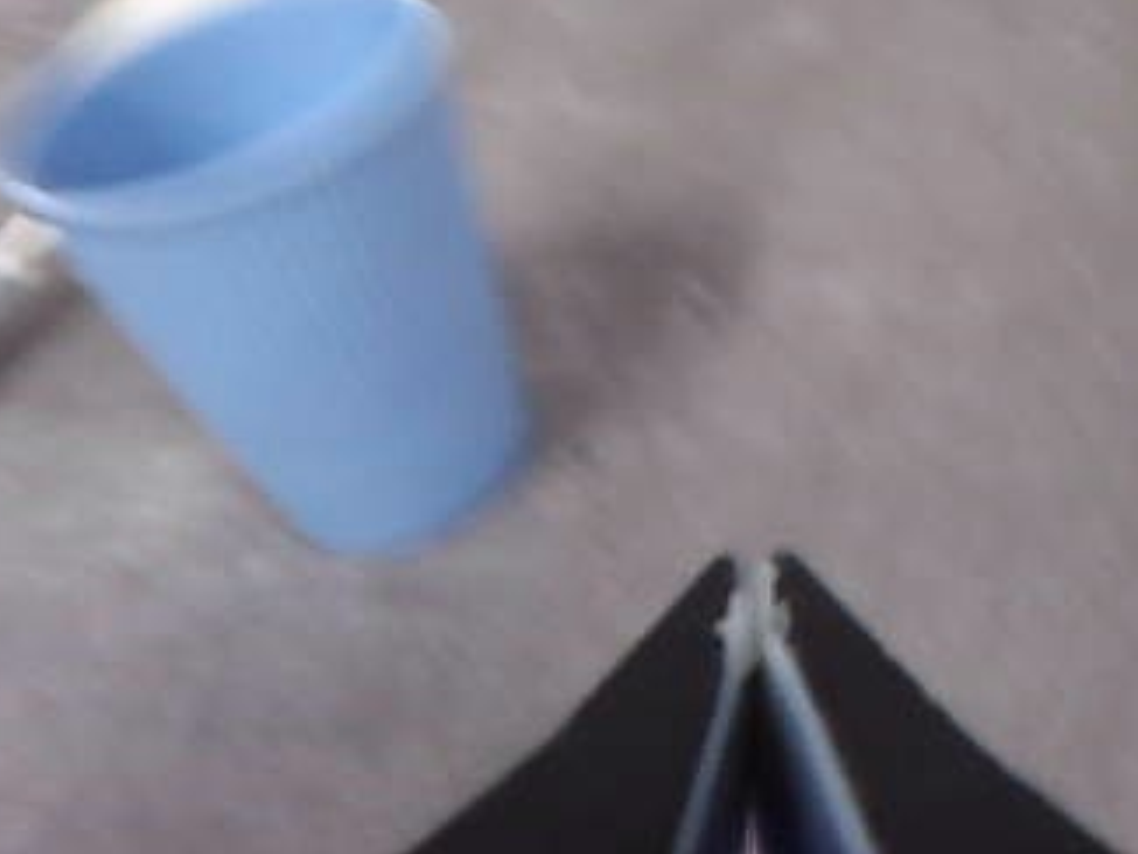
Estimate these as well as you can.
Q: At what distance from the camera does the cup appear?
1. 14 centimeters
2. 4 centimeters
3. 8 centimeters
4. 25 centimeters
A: 4
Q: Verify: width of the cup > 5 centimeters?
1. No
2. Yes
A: 2
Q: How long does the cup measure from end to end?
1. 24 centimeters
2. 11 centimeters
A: 2
